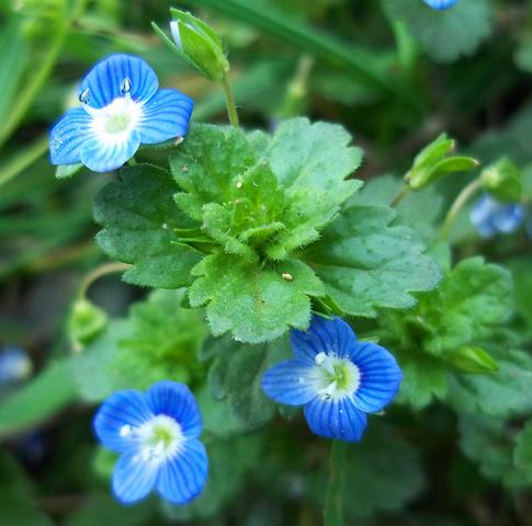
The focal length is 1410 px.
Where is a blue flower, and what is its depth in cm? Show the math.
Pixel: (117, 115)
Opposite edges: (51, 151), (176, 90)
Size in pixels = √((176 − 51)² + (151 − 90)²) = 139 px
True size ≈ 1.1 cm
Distance = focal length × true size / size in pixels = 1410 × 1.1 / 139 = 11.2 cm
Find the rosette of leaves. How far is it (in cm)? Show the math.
Pixel: (262, 230)
Opposite edges: (98, 201), (433, 263)
Size in pixels = √((433 − 98)² + (263 − 201)²) = 341 px
True size ≈ 2.6 cm
Distance = focal length × true size / size in pixels = 1410 × 2.6 / 341 = 10.8 cm
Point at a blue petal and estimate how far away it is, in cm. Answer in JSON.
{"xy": [114, 80], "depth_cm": 11.0}
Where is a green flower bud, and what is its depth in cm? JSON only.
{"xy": [196, 44], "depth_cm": 10.9}
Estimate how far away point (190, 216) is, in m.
0.107
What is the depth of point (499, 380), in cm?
11.7
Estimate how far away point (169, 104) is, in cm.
10.5
